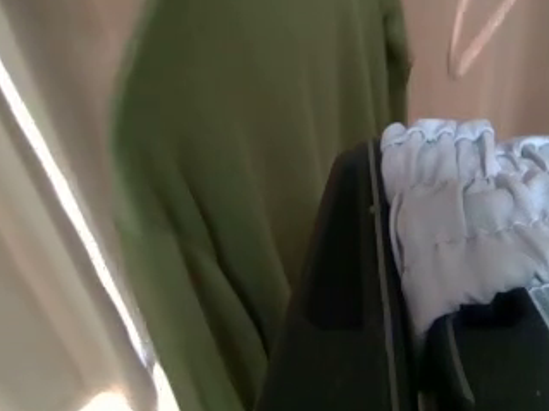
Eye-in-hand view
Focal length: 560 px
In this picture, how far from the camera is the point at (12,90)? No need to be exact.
The z-distance from the camera to the point at (12,90) is 61 cm.
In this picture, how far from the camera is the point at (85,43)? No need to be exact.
The z-distance from the camera to the point at (85,43) is 59 cm.
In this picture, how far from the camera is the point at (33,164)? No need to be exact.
The z-distance from the camera to the point at (33,164) is 67 cm.
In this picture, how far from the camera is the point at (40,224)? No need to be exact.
The z-distance from the camera to the point at (40,224) is 72 cm.
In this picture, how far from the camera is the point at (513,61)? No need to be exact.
The z-distance from the camera to the point at (513,61) is 74 cm.
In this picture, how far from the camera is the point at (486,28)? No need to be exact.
The z-distance from the camera to the point at (486,28) is 69 cm.
